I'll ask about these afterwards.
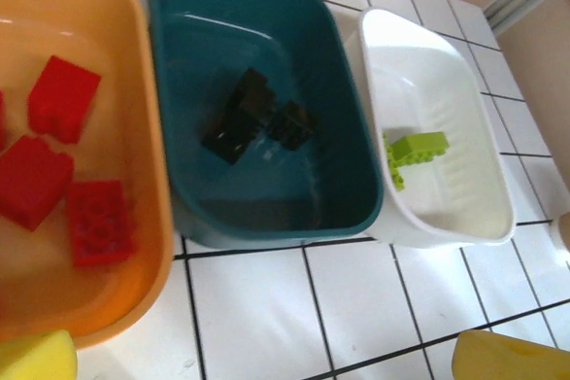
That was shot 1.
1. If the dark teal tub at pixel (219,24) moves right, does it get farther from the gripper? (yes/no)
no
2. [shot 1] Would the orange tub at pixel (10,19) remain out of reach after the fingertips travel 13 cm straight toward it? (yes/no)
yes
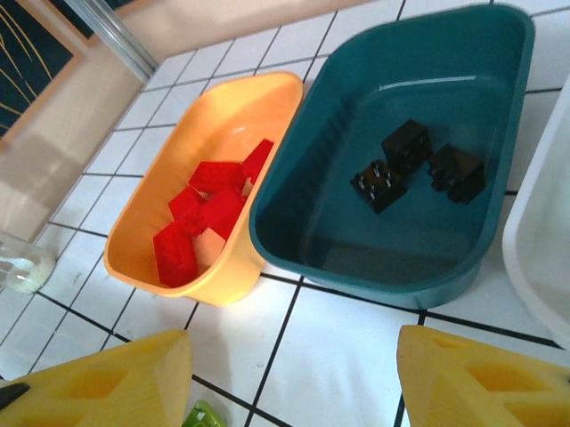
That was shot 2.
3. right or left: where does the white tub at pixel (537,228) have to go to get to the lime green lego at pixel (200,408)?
left
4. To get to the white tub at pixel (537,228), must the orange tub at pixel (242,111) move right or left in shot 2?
right
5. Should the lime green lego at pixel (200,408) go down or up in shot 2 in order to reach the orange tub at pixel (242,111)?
up
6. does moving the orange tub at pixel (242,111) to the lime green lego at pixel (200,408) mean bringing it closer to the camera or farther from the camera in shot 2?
closer
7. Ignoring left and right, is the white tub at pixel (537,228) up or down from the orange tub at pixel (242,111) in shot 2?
down
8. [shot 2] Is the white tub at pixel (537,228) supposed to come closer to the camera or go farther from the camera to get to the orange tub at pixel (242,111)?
farther
